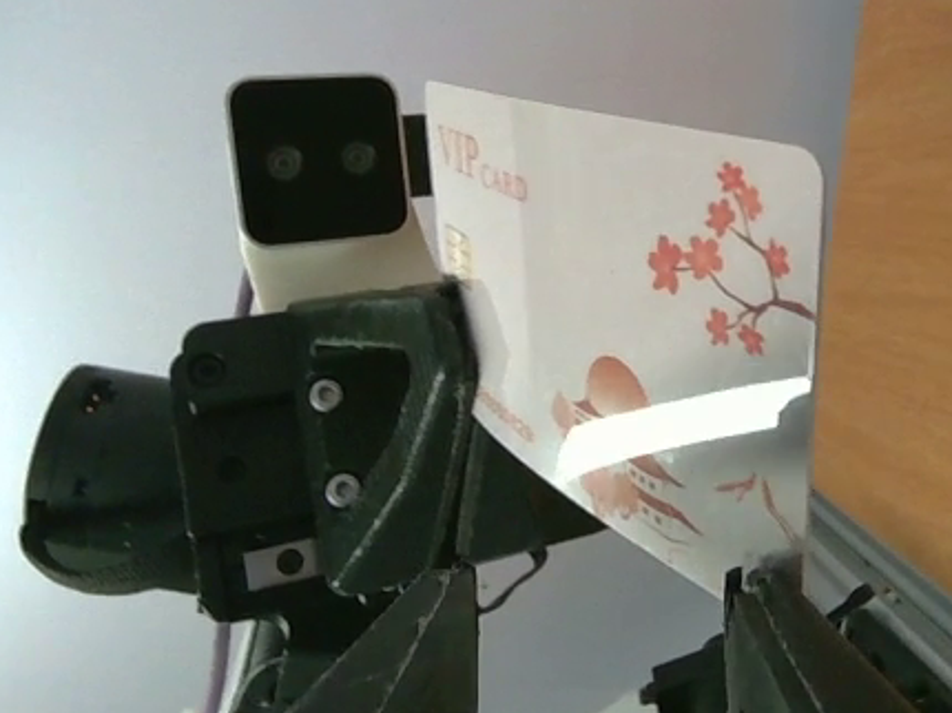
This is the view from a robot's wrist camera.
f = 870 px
end effector to the card near <647, 337> axial (millimetres) = 19
Hand cam up/down from the tool axis for the card near <647, 337> = up
the card near <647, 337> sideways correction (millimetres; count left as positive) = -5
